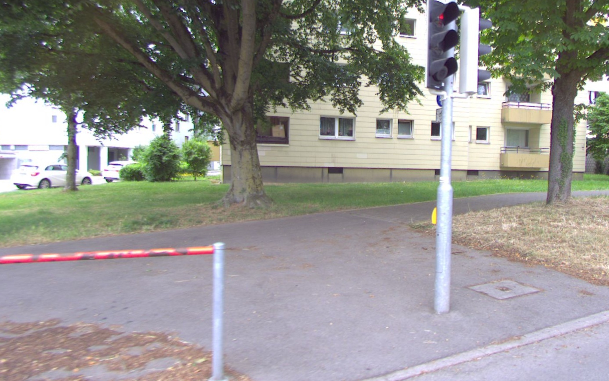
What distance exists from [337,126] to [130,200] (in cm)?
1149

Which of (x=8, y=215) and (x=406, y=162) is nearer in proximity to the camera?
(x=8, y=215)

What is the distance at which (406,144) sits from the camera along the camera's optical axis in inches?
904

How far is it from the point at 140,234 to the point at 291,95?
11.0 m

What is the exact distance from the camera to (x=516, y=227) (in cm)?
819

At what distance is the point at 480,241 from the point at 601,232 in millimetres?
2108

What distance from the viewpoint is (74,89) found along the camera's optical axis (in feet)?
39.8

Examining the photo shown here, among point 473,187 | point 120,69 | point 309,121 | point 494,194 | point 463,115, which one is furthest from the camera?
point 463,115

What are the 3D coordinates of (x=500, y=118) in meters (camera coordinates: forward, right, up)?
(25.71, 11.95, 4.21)

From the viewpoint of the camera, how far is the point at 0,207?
12.8 meters

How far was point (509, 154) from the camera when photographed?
25.2 meters

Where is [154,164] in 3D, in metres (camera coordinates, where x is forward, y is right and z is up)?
(23.83, -8.11, 1.38)

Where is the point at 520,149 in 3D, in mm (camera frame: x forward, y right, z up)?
(27008, 13801, 2537)

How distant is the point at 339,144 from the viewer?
22227 mm

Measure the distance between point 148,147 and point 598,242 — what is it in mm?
21523

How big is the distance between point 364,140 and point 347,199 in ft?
32.0

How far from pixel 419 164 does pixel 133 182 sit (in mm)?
14907

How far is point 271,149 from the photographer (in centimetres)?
2152

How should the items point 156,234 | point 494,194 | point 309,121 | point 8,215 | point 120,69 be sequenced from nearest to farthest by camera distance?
point 156,234 → point 8,215 → point 120,69 → point 494,194 → point 309,121

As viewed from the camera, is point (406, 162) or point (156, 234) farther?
point (406, 162)

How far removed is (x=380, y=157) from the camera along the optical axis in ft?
74.5

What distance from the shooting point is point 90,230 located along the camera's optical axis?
29.2 feet
